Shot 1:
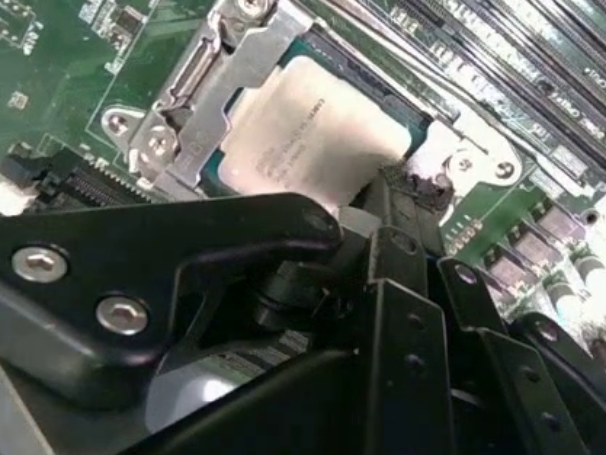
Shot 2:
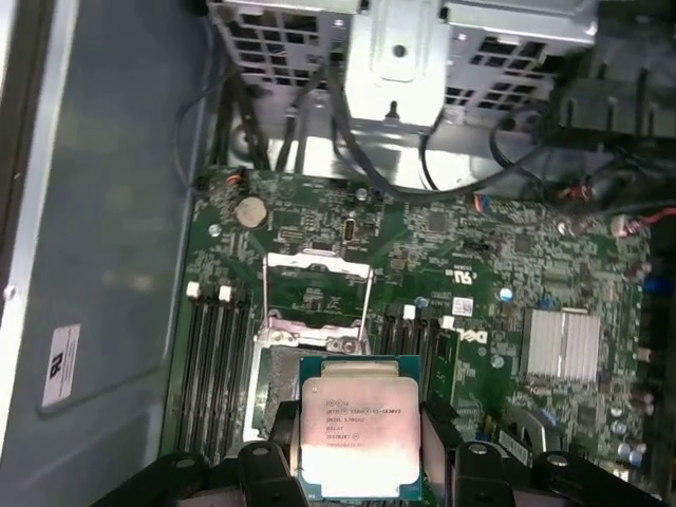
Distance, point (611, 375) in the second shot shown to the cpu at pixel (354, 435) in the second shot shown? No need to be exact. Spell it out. Twenty-one centimetres
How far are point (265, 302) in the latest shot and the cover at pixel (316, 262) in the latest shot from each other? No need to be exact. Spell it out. Four centimetres
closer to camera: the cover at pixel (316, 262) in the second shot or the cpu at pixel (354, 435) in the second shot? The cpu
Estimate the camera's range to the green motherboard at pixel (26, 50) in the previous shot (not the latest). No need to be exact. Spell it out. Sixteen centimetres
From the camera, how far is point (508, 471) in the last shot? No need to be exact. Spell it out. Eleven centimetres
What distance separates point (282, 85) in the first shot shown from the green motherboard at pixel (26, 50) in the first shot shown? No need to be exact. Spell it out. Seven centimetres
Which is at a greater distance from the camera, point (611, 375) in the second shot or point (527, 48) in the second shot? Point (611, 375) in the second shot
